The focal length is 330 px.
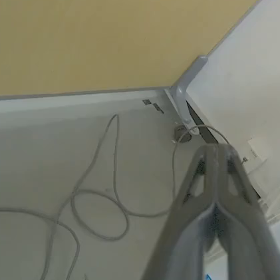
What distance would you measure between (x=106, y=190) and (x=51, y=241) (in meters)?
0.189

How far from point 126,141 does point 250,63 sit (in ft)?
1.631

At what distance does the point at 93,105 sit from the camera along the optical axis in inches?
40.83

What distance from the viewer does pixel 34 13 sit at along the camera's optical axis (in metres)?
0.645

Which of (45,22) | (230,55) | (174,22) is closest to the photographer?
(45,22)

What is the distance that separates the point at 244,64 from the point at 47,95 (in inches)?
24.97

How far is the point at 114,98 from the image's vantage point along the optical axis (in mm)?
1094

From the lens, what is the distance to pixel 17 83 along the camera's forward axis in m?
0.807

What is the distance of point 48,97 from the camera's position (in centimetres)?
92.8

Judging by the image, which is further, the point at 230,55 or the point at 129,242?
the point at 230,55

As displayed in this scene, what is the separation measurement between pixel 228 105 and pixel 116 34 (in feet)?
1.774

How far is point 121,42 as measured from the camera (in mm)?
834

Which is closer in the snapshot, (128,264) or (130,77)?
(128,264)

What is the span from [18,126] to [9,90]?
97mm

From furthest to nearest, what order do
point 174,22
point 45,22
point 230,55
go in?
point 230,55, point 174,22, point 45,22

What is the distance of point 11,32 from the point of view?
2.185 ft

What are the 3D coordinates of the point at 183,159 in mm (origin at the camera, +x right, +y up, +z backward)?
(146, -69, -1096)

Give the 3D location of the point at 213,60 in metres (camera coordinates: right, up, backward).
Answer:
(0.266, 0.291, -1.168)

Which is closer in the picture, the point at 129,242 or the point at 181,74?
the point at 129,242

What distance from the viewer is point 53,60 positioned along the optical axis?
2.575 feet

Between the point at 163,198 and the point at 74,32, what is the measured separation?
49.7 centimetres

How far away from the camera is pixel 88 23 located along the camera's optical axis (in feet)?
2.382

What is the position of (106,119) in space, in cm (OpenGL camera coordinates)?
(-9.5, 6.1, -103.2)
